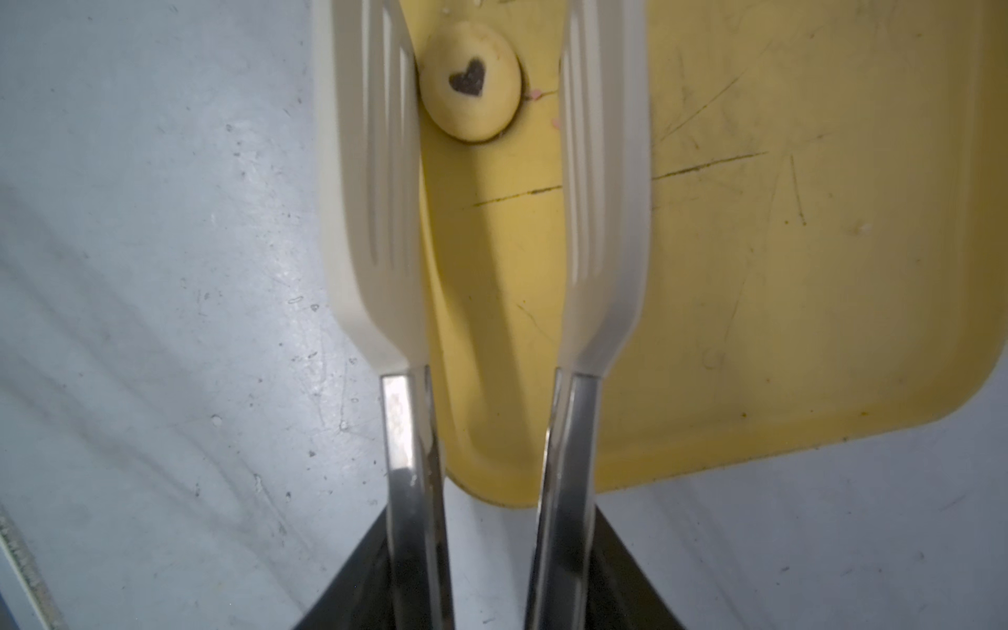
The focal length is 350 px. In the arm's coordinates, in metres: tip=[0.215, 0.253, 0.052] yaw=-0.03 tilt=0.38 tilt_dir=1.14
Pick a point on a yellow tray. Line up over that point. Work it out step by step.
Yellow tray: at (820, 329)
Spot straight below the gripper: (477, 449)
Error right in the image ≈ 0.135 m
Error up in the image ≈ 0.042 m
Image right, in the arm's axes = (cos(yaw), sin(yaw)) = (cos(-0.03), sin(-0.03)) = (1.000, -0.030)
Image up, in the arm's axes = (-sin(yaw), cos(yaw)) = (0.030, 1.000)
Move = error right × image right + error up × image up = 0.135 × (1.000, -0.030) + 0.042 × (0.030, 1.000) = (0.136, 0.038) m
Goal = tip + move = (0.215, 0.253) + (0.136, 0.038) = (0.351, 0.291) m
Length of the move = √(0.136² + 0.038²) = 0.141 m
Lined up to begin with (within 0.02 m)? 0.141 ≥ 0.02, so no
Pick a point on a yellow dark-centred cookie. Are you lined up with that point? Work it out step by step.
Yellow dark-centred cookie: at (470, 73)
Spot straight below the gripper: (477, 449)
Error right in the image ≈ -0.004 m
Error up in the image ≈ 0.116 m
Image right, in the arm's axes = (cos(yaw), sin(yaw)) = (cos(-0.03), sin(-0.03)) = (1.000, -0.030)
Image up, in the arm's axes = (-sin(yaw), cos(yaw)) = (0.030, 1.000)
Move = error right × image right + error up × image up = -0.004 × (1.000, -0.030) + 0.116 × (0.030, 1.000) = (-0.001, 0.116) m
Goal = tip + move = (0.215, 0.253) + (-0.001, 0.116) = (0.214, 0.369) m
Length of the move = √((-0.001)² + 0.116²) = 0.116 m
Lined up (within 0.02 m)? 0.116 ≥ 0.02, so no
